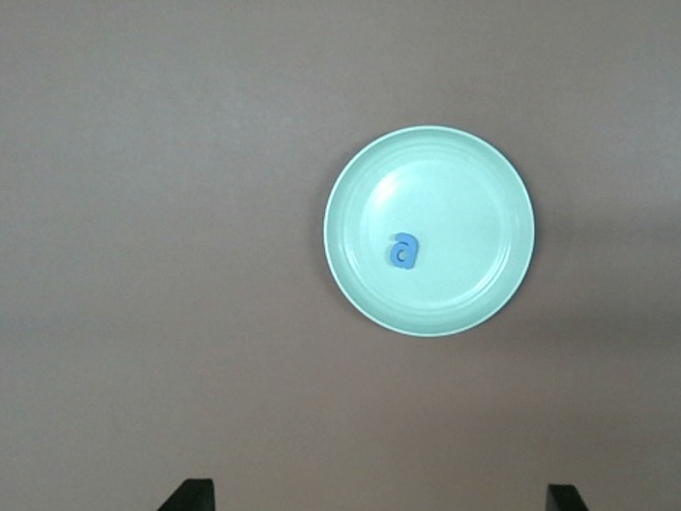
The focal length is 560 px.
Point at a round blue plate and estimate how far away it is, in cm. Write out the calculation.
Pixel: (430, 224)
Edge pixels: (324, 231), (533, 231)
Span in pixels = 533 − 324 = 209 px
Real span ≈ 19.9 cm
Depth = focal length × real span ÷ span in pixels = 560 × 19.9 ÷ 209 = 53.3 cm
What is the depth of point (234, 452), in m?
0.61
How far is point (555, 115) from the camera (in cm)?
53.6
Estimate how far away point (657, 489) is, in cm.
62.1
